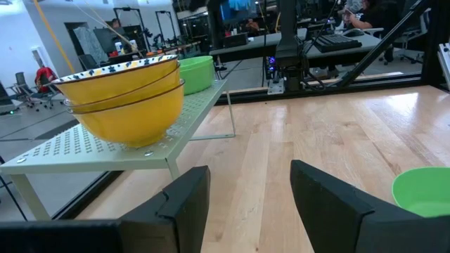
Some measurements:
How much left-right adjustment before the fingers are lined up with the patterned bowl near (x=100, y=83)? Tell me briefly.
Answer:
It comes to 112 mm to the left.
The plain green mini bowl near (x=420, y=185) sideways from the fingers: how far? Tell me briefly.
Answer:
For the plain green mini bowl near (x=420, y=185): 217 mm to the right.
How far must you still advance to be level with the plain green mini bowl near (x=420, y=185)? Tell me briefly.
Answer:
Roughly 130 mm.
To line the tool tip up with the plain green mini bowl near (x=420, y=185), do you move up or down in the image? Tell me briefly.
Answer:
Needs to go down.
